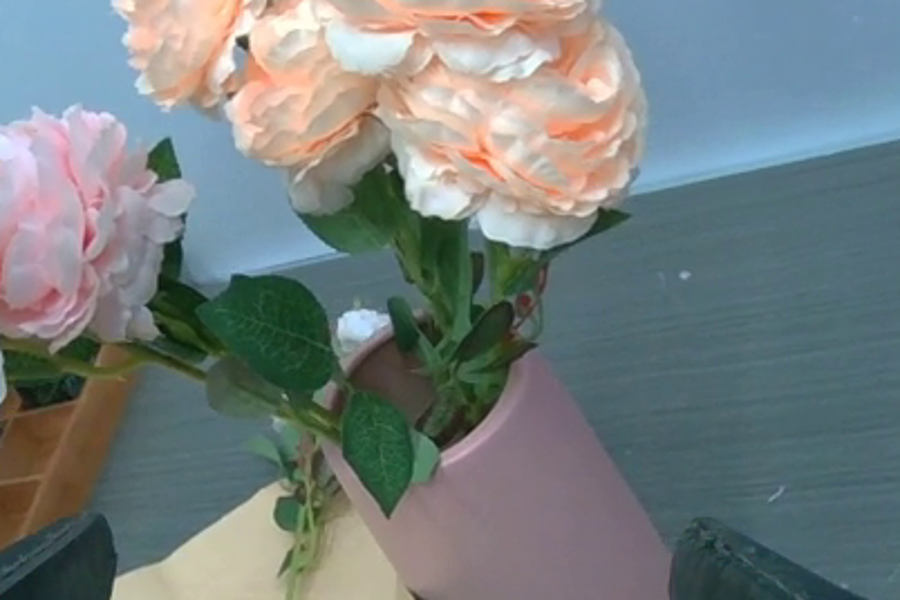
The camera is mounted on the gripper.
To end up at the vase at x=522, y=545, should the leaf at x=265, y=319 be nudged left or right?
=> right
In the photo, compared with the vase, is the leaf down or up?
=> up
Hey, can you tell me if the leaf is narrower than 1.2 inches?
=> no
